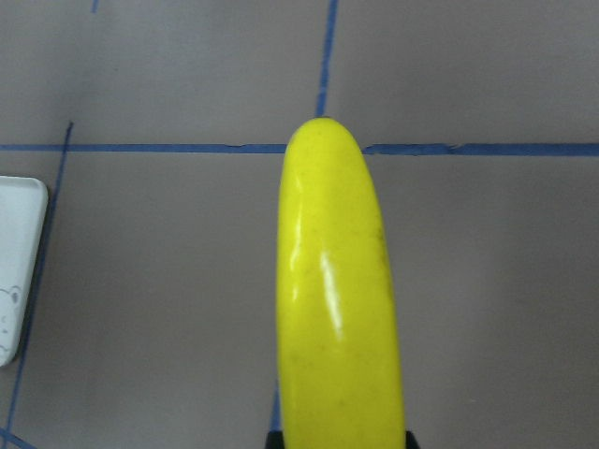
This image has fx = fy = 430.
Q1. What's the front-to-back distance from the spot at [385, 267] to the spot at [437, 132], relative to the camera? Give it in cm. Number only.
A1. 23.4

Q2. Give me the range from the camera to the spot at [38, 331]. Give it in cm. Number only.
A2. 58.1

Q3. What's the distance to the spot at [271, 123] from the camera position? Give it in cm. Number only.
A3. 45.5

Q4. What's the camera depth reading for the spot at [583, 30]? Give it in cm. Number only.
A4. 33.2

